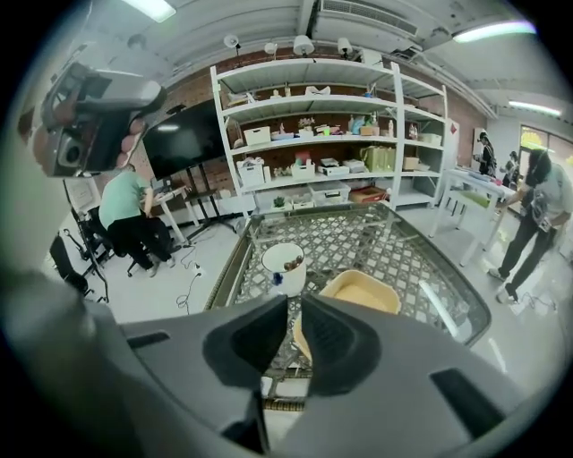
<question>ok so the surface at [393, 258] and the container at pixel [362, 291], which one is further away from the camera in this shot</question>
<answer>In terms of distance to the camera, between the surface at [393, 258] and the container at pixel [362, 291] the larger belongs to the surface at [393, 258].</answer>
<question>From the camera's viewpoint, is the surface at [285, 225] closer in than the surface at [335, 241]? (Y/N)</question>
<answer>N</answer>
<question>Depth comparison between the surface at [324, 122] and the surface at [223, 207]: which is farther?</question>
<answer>Of the two, the surface at [324, 122] and the surface at [223, 207], the farther is the surface at [223, 207].</answer>
